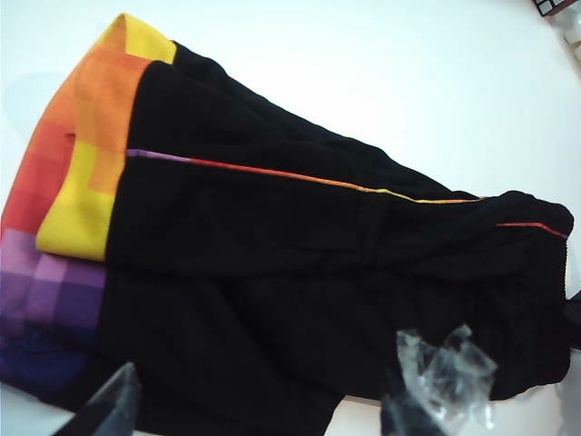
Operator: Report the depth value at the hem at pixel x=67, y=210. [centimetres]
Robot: 20.2 cm
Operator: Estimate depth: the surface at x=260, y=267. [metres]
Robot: 0.244 m
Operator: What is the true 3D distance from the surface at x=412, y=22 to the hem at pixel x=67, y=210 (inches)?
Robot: 15.2 in
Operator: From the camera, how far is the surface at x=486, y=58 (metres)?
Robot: 0.503 m
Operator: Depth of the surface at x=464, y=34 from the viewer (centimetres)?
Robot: 48.9 cm
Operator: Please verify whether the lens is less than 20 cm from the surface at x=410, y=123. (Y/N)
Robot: N
